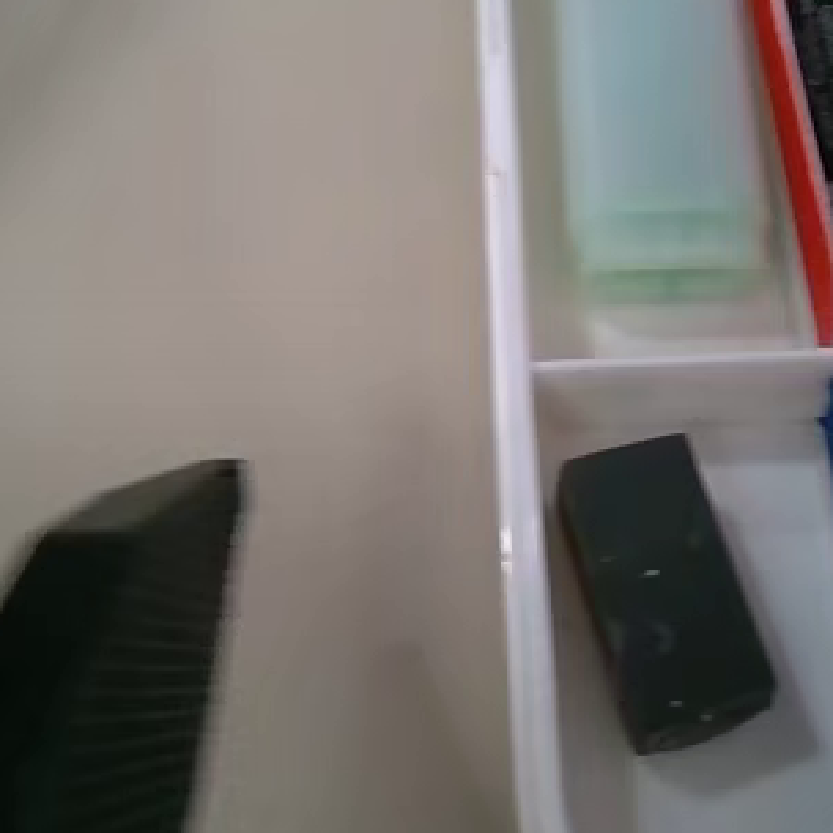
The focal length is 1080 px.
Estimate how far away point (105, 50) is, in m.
0.17
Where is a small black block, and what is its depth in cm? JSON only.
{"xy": [664, 595], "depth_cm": 11.7}
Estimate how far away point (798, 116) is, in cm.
14.1
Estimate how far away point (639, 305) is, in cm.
14.2
